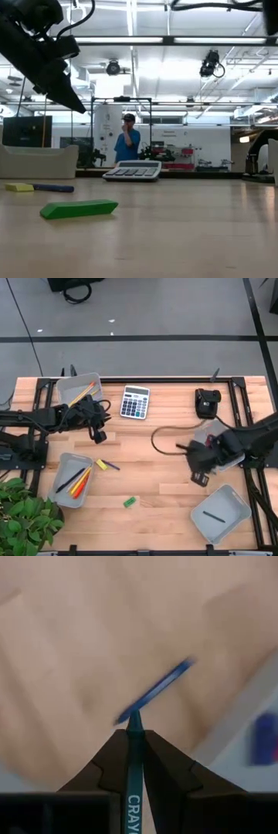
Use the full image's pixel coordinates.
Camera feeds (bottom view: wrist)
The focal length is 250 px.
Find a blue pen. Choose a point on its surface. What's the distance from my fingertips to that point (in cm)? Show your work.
Where the fingertips would meet: pixel (139, 740), depth ≈ 10.9 cm
Blue pen: pixel (155, 691), depth ≈ 23.1 cm
Ahead = object depth − fingertip depth = 23.1 − 10.9 = 12.2 cm
Right of the fingertips ≈ 2.6 cm
Down from the fingertips ≈ -2.4 cm
Straight-line distance = √(ahead² + right² + down²) = √(12.2² + 2.6² + (-2.4)²) = 12.7 cm
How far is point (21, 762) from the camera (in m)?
0.249
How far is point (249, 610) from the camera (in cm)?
21.7
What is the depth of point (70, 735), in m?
0.242
